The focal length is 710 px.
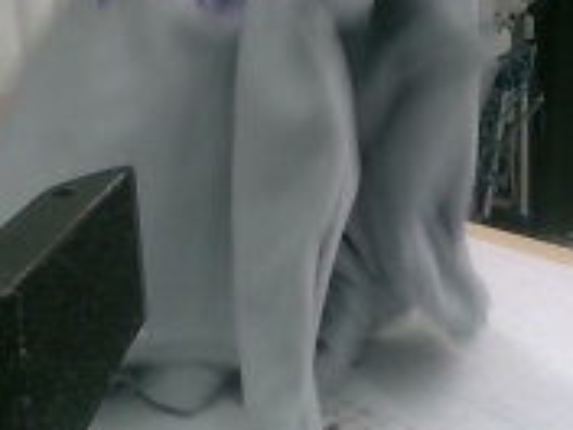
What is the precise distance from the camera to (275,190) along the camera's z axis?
9.20 inches

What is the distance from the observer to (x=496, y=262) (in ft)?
1.607

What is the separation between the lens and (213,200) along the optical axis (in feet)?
0.909

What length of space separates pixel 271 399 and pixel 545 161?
240.4cm

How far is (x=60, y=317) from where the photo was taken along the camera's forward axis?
0.265 ft

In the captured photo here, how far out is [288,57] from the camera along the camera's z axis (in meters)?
0.227

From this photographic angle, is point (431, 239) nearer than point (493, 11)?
Yes

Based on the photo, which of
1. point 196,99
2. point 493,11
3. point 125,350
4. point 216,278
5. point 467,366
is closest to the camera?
point 125,350

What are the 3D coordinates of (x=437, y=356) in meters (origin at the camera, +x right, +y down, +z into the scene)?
(0.076, 0.071, 0.355)

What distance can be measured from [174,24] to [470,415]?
199 millimetres

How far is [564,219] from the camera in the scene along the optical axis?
7.976 ft

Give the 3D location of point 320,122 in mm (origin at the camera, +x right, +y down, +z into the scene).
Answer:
(11, -30, 228)

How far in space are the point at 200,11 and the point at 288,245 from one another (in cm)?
9.0

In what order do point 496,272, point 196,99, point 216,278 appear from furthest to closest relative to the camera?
point 496,272, point 216,278, point 196,99

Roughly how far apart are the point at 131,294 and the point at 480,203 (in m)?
2.457

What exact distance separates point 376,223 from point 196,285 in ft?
0.261

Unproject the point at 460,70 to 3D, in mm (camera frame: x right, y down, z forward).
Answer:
(70, -58, 277)

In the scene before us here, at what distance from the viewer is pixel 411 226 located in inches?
11.84

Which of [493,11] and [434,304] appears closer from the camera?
[434,304]

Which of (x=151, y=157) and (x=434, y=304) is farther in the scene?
(x=434, y=304)

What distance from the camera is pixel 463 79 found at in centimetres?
27.9

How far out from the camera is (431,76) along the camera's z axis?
27.9 centimetres

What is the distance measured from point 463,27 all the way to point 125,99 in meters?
0.133
